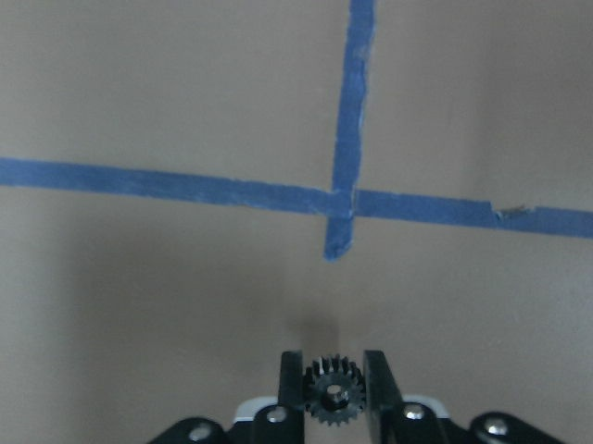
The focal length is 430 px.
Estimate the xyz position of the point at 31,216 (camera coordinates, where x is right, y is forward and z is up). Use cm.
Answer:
(-11.1, 17.7, 0.2)

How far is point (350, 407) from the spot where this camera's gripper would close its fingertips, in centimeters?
1.4

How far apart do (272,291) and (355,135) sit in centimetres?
7.3

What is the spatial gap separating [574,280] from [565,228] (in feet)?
0.077

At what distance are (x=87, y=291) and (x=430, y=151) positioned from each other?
154 millimetres

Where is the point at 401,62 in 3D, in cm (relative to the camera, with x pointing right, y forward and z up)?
(4.0, 16.8, 6.3)

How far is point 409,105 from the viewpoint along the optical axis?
0.171m

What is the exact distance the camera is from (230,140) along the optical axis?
6.80 inches

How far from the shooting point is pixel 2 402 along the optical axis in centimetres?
18.8

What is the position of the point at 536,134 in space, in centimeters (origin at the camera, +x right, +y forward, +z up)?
(9.5, 17.3, 3.5)

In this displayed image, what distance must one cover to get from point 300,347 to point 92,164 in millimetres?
116

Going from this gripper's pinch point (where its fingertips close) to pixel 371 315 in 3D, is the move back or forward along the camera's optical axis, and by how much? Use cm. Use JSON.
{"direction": "forward", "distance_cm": 2.3}

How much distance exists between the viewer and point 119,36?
0.548 ft

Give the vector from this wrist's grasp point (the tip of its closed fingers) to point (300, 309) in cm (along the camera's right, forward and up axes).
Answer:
(-1.2, 2.3, 2.1)

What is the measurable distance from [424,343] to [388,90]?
108mm

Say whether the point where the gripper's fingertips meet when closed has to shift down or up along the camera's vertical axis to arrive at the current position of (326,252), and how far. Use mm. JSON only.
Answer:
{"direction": "up", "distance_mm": 46}

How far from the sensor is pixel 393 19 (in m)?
0.166

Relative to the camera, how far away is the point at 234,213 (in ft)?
0.580

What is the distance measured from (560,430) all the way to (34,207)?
248 mm

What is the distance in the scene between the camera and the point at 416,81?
17.0 centimetres

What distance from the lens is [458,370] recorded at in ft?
0.613

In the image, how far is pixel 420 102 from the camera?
0.171 meters
